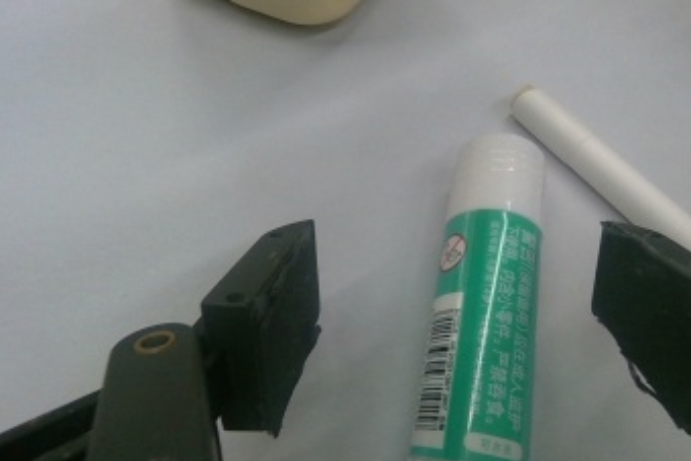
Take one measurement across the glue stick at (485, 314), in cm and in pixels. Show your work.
Physical size ≈ 2.4 cm
Endpoints: (434, 306), (534, 322)
Size in the image = √((534 - 434)² + (322 - 306)²) = 101 px
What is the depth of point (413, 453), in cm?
9.3
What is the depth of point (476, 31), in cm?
17.8
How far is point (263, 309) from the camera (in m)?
0.07
